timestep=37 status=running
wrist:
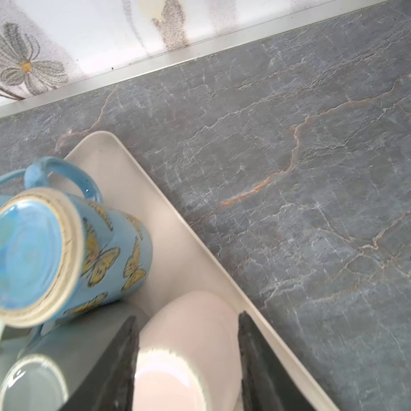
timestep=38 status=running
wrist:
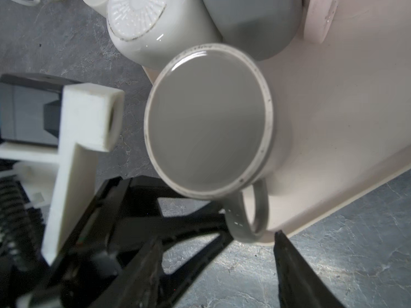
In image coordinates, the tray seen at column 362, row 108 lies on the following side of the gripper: right.
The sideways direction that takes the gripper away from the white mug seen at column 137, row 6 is right.
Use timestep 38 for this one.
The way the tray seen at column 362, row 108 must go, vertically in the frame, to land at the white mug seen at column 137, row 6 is up.
